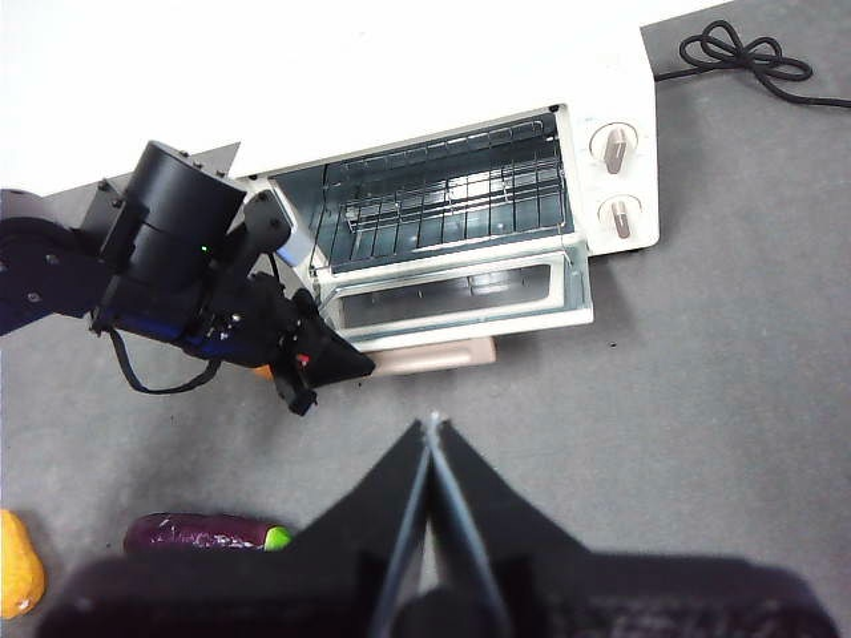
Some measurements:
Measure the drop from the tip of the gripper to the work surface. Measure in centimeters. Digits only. 35.5
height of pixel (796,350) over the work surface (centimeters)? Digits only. 0.0
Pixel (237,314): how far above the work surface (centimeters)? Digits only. 20.0
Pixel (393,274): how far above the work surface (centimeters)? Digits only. 4.3
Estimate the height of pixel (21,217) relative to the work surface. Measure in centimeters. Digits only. 32.2
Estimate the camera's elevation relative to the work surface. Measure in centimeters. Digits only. 47.1
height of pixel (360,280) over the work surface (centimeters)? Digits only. 4.0
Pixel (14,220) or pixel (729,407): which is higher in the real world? pixel (14,220)
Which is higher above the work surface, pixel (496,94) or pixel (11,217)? pixel (11,217)
